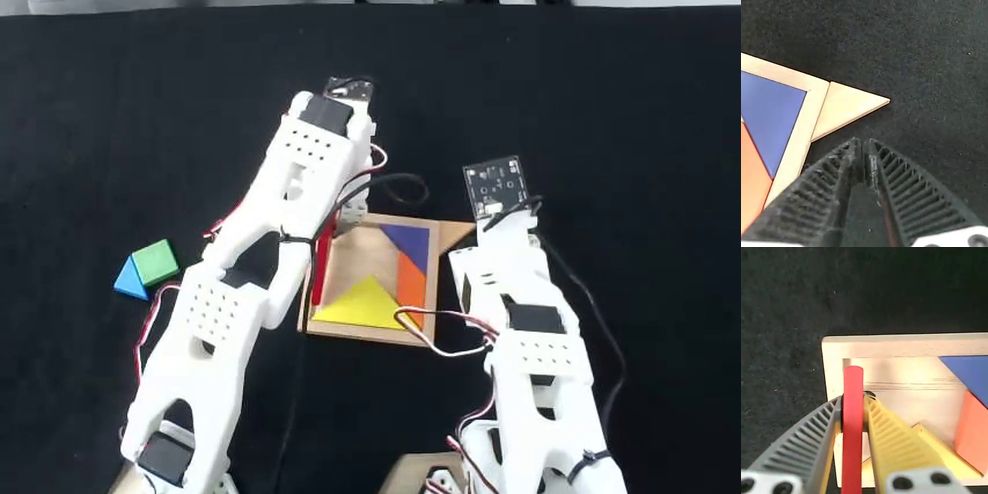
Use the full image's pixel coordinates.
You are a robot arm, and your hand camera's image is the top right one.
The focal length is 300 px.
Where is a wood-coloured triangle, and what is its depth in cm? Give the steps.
Pixel: (843, 107)
Edge pixels: (831, 81), (851, 122)
Size in pixels = sqrt((851 - 831)**2 + (122 - 81)**2) = 46 px
Physical size ~ 2.6 cm
Depth = focal length * physical size / size in pixels = 300 * 2.6 / 46 = 17.0 cm
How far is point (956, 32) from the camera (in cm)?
20.0
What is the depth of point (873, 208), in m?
0.163
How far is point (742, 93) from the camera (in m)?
0.159
